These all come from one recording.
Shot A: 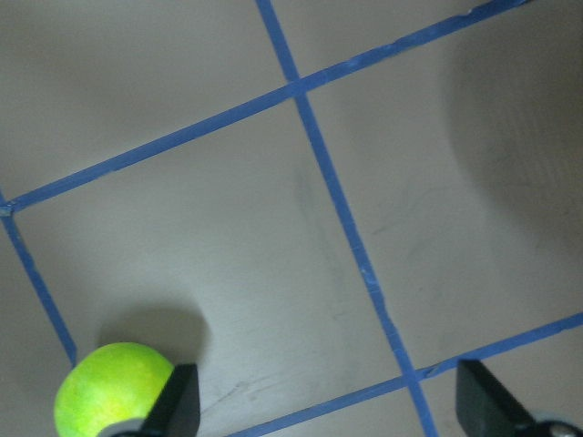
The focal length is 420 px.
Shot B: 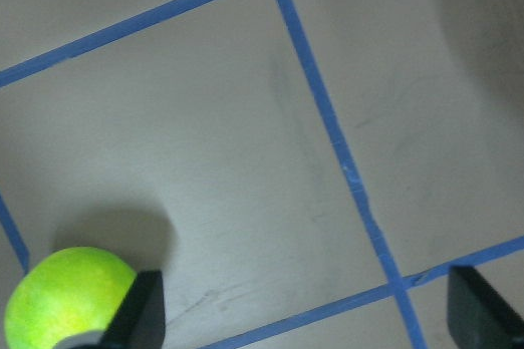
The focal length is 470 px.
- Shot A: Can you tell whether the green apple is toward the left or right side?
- left
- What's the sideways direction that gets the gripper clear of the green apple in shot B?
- right
